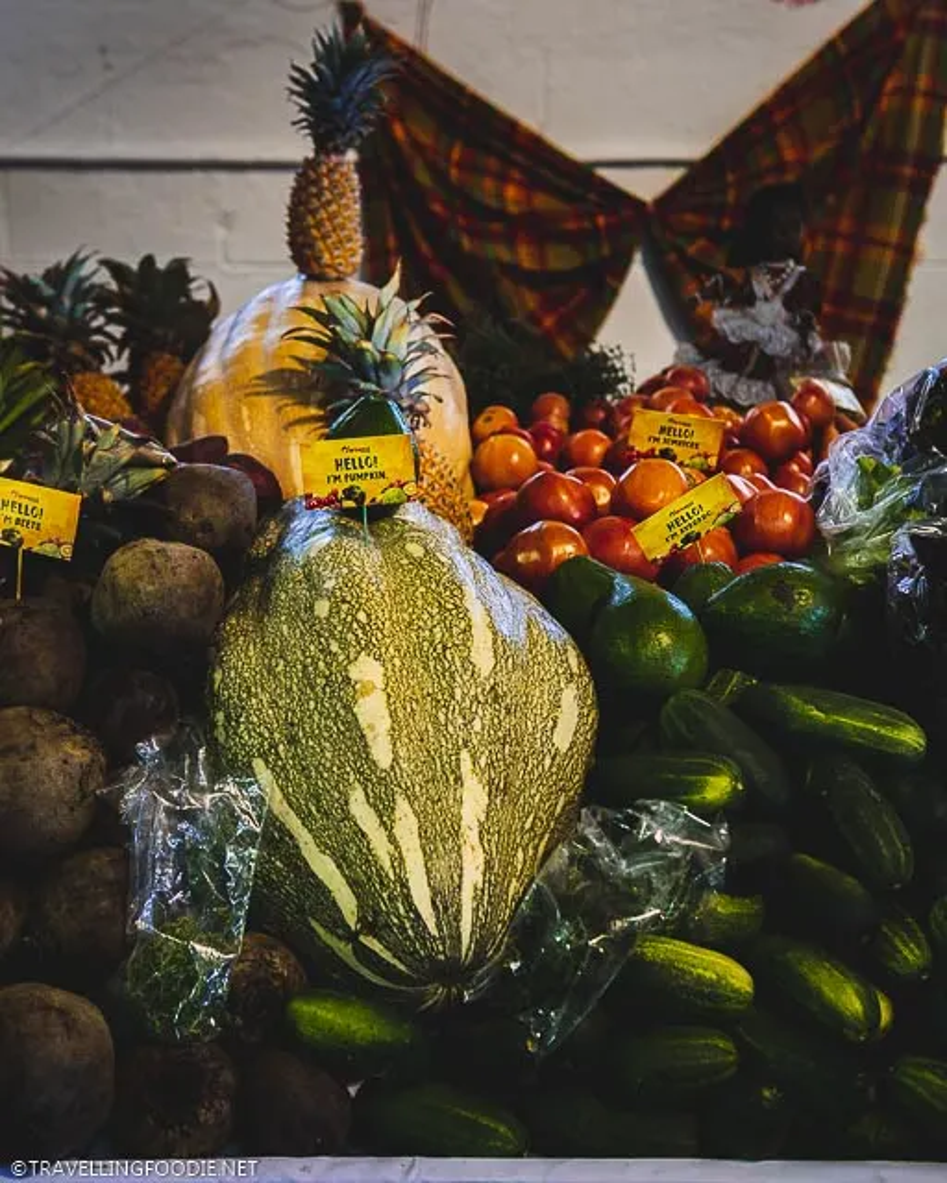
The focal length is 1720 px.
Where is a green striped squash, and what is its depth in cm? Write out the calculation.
Location: (398, 742)
Edges: (354, 520), (446, 1000)
Span in the image = sqrt((446 - 354)^2 + (1000 - 520)^2) = 489 px
Actual span: about 37.6 cm
Depth = focal length * actual span / span in the image = 1720 * 37.6 / 489 = 132.3 cm
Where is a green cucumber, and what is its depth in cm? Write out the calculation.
Location: (833, 719)
Edges: (738, 699), (925, 742)
Span in the image = sqrt((925 - 738)^2 + (742 - 699)^2) = 192 px
Actual span: about 14.7 cm
Depth = focal length * actual span / span in the image = 1720 * 14.7 / 192 = 131.7 cm
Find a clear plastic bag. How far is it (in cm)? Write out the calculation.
Location: (185, 884)
Edges: (182, 1039), (193, 725)
Span in the image = sqrt((193 - 182)^2 + (1039 - 725)^2) = 314 px
Actual span: about 23.1 cm
Depth = focal length * actual span / span in the image = 1720 * 23.1 / 314 = 126.5 cm
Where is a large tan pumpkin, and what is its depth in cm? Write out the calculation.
Location: (278, 383)
Edges: (189, 372), (467, 413)
Span in the image = sqrt((467 - 189)^2 + (413 - 372)^2) = 281 px
Actual span: about 32.3 cm
Depth = focal length * actual span / span in the image = 1720 * 32.3 / 281 = 197.7 cm
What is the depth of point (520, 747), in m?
1.341
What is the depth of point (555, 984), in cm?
125.3
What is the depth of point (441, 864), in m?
1.261
